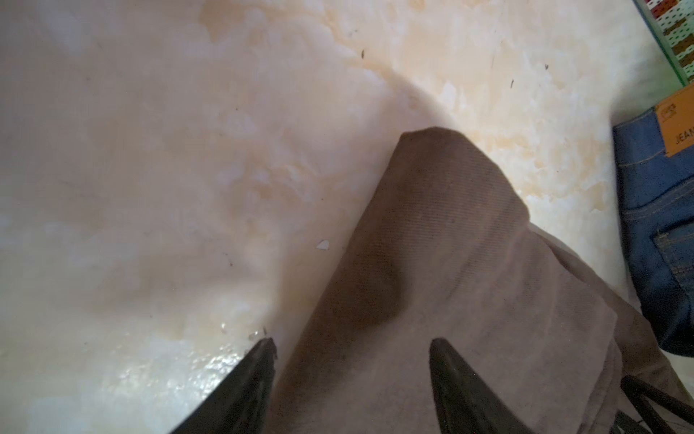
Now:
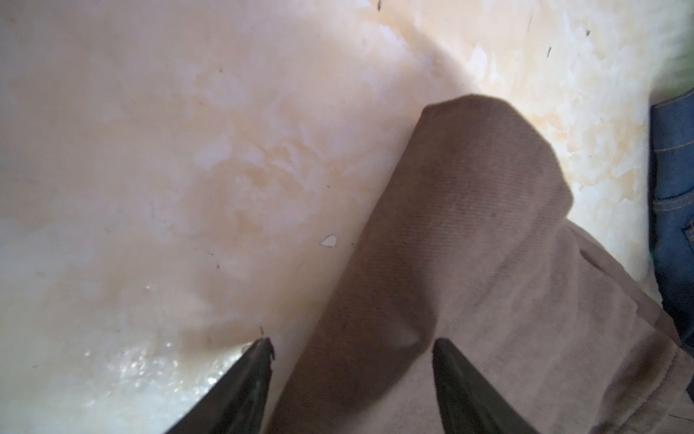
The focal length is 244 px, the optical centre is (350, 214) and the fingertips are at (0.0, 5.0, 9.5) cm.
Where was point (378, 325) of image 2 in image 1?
[362, 311]
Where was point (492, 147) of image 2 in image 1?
[450, 168]
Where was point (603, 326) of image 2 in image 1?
[575, 322]
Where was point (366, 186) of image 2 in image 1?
[354, 198]
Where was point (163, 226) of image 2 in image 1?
[189, 231]
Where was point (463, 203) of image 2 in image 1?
[427, 212]
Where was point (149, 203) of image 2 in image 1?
[179, 212]
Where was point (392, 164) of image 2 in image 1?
[376, 180]
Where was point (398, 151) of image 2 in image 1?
[381, 169]
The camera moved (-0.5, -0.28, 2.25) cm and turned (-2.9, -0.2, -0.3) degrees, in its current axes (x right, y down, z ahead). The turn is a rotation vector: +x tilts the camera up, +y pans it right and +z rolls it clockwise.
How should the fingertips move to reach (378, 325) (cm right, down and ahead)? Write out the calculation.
Same point in image 1: (362, 311)
Lens distortion: small
With the camera's turn undone = (362, 311) rotated by (2.9, 0.2, 0.3) degrees = (362, 297)
Shift in y = 297 - 325 = -28 px
Pixels from centre = 297 - 214 = 83 px
Depth = (focal length * move down - pixels from centre * move ahead) / shift = (244 * (-0.28) - 83 * 2.25) / (-28) = (-68.32 - 186.75) / (-28) = -255.07 / (-28) = 9.1 cm
Right of the camera ~ 1.0 cm
Down from the camera ~ 3.9 cm
From the fingertips = (right, down, depth) - fingertips = (1.0, 3.9, 9.1) - (0.0, 5.0, 9.5) = (1.0, -1.1, -0.4) cm
Between the fingers? maybe
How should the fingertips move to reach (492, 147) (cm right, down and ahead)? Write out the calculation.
Same point in image 1: (450, 168)
Lens distortion: small
With the camera's turn undone = (450, 168) rotated by (2.9, 0.2, 0.3) degrees = (452, 156)
Shift in x = 452 - 492 = -40 px
Pixels from centre = 452 - 350 = 102 px
Depth = (focal length * move right - pixels from centre * move ahead) / shift = (244 * (-0.5) - 102 * 2.25) / (-40) = (-122 - 229.5) / (-40) = -351.5 / (-40) = 8.8 cm
Right of the camera = (x - centre x) * depth / focal length = (492 - 350) * 8.8 / 244 = 5.1 cm
Down from the camera = (y - centre y) * depth / focal length = (147 - 214) * 8.8 / 244 = -2.4 cm
From the fingertips = (right, down, depth) - fingertips = (5.1, -2.4, 8.8) - (0.0, 5.0, 9.5) = (5.1, -7.4, -0.7) cm
Between the fingers? no
